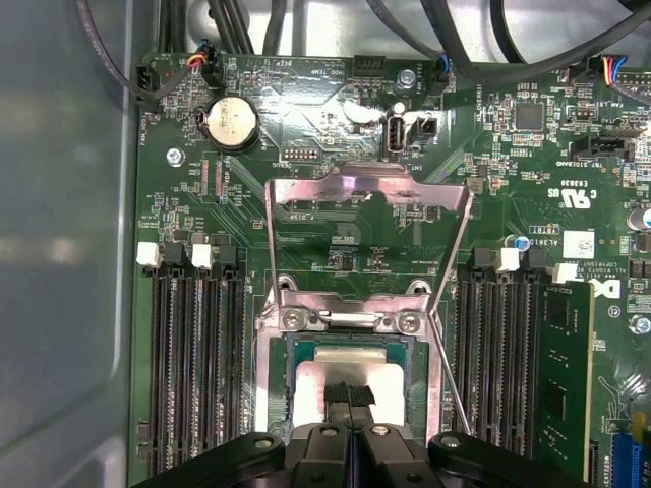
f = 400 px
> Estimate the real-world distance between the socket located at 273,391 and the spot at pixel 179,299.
The distance is about 5.4 centimeters.
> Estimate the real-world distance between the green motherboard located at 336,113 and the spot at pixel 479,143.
The distance is about 6.2 centimeters.
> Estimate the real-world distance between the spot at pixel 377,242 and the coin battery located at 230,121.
The distance is about 7.8 centimeters.
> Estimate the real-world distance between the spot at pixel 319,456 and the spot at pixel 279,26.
The distance is about 17.7 centimeters.
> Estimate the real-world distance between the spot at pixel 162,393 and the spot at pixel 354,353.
The distance is about 8.2 centimeters.
